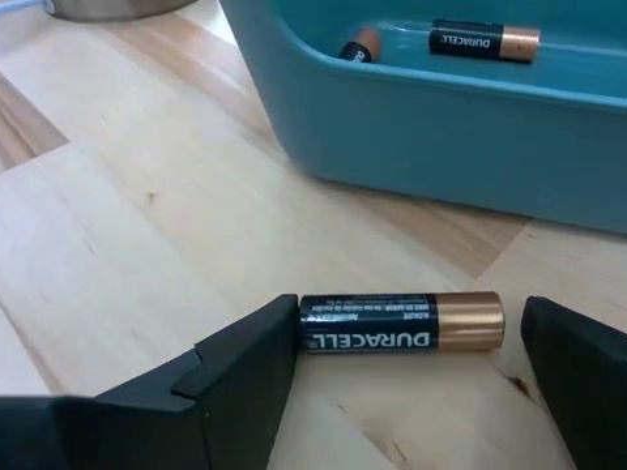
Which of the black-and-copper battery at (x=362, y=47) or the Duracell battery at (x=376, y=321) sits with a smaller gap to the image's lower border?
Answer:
The Duracell battery
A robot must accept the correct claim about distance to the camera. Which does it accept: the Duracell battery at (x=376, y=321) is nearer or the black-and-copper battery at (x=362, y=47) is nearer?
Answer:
The Duracell battery is nearer
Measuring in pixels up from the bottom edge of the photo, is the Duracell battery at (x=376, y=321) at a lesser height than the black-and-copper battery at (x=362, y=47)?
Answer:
Yes
